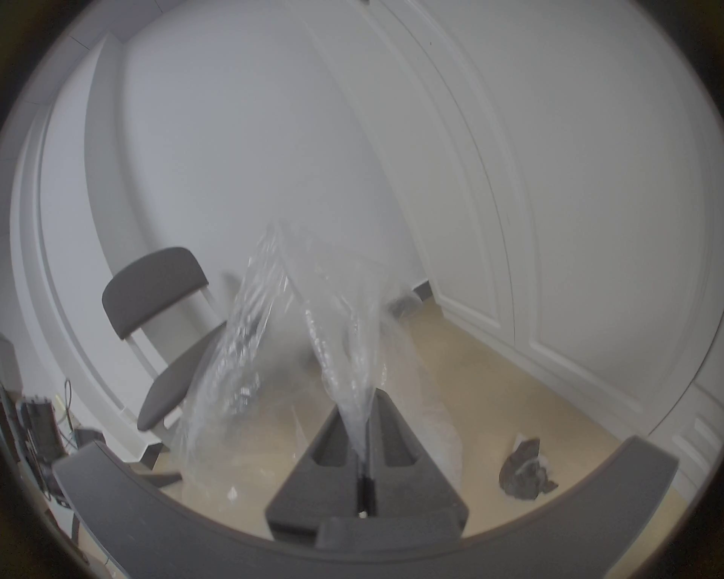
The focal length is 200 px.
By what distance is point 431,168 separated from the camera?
1.301ft

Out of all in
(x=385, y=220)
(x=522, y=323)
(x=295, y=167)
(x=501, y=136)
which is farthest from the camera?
(x=385, y=220)

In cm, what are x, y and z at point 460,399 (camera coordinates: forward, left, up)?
(46.5, -27.9, -30.5)

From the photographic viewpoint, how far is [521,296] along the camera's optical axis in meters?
0.337

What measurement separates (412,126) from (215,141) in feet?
2.709

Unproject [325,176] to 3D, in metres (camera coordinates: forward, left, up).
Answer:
(0.745, 0.152, 0.483)

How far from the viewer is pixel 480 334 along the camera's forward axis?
58.3cm

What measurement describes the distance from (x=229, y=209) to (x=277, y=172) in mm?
257

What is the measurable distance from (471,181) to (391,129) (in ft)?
0.915

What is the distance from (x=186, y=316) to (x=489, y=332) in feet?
4.064

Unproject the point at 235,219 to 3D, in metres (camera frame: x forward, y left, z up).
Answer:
(0.703, 0.528, 0.299)

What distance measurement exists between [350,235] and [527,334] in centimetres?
73.1

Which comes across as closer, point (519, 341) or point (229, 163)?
point (519, 341)

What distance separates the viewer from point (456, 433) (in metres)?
0.384

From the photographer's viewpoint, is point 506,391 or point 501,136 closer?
point 501,136

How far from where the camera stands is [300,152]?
2.269ft

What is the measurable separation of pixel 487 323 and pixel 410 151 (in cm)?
51.5

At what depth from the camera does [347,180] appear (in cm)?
76.9

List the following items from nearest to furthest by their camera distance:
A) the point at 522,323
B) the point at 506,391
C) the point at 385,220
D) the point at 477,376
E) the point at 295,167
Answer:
1. the point at 522,323
2. the point at 506,391
3. the point at 477,376
4. the point at 295,167
5. the point at 385,220

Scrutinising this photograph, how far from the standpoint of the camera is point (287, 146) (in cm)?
67.1

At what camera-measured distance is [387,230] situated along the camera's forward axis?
2.851 ft

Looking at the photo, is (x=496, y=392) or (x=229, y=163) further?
(x=229, y=163)

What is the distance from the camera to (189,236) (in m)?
0.662
